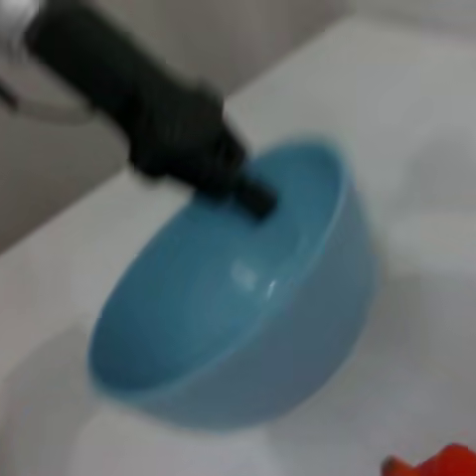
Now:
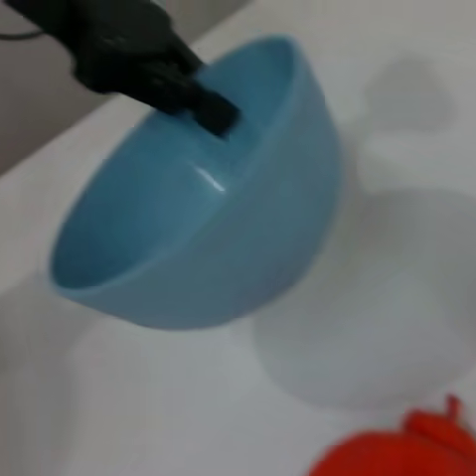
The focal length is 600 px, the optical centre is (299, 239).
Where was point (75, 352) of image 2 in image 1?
[73, 418]
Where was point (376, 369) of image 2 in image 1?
[359, 420]
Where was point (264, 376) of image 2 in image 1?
[255, 432]
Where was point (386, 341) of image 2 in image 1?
[368, 394]
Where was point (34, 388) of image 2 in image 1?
[33, 454]
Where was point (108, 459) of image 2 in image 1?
out of view
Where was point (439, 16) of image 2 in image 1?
[409, 106]
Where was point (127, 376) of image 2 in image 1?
[124, 438]
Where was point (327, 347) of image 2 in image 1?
[314, 402]
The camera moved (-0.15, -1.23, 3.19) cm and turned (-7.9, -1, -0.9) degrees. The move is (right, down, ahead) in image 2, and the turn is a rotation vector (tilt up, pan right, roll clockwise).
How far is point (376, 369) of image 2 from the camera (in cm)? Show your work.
Match in image 1: (359, 420)
Lens distortion: small
Corrected for the turn = (359, 420) rotated by (7.9, 1, 0.9) degrees = (365, 334)
Parallax in y = 334 - 369 = -35 px
Pixels from centre = 334 - 239 = 95 px
Depth = (focal length * move down - pixels from centre * move ahead) / parallax = (600 * (-1.23) - 95 * 3.19) / (-35) = (-738 - 303.05) / (-35) = -1041.05 / (-35) = 29.7 cm
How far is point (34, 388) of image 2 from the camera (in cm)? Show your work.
Match in image 1: (33, 454)
Lens distortion: small
Corrected for the turn = (33, 454) rotated by (7.9, 1, 0.9) degrees = (53, 359)
Parallax in y = 359 - 388 = -29 px
Pixels from centre = 359 - 239 = 120 px
Depth = (focal length * move down - pixels from centre * move ahead) / parallax = (600 * (-1.23) - 120 * 3.19) / (-29) = (-738 - 382.8) / (-29) = -1120.8 / (-29) = 38.6 cm
